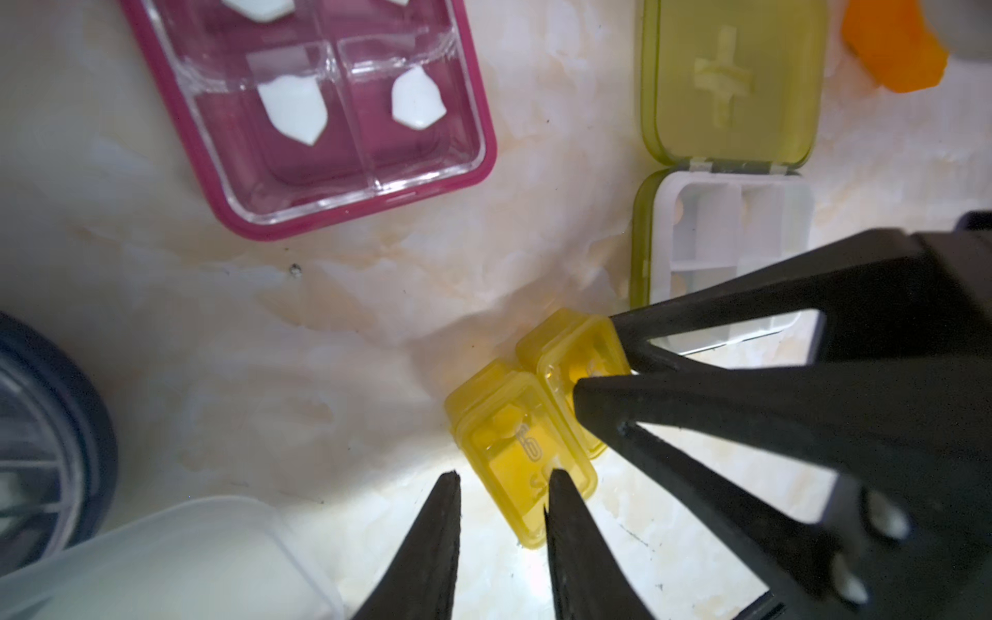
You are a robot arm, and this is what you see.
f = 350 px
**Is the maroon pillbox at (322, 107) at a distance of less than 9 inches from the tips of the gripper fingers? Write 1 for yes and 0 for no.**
1

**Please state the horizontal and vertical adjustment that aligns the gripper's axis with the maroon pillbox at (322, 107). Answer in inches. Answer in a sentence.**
You'd move 1.6 inches left and 3.5 inches up.

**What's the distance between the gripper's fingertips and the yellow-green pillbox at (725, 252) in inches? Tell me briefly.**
Roughly 4.9 inches.

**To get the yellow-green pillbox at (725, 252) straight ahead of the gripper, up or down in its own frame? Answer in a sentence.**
The gripper should go up.

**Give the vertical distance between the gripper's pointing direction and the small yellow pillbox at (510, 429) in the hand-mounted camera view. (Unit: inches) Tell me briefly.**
Around 0.5 inches up, I think.

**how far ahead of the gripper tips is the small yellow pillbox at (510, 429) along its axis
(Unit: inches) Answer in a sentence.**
I'd say 0.4 inches.

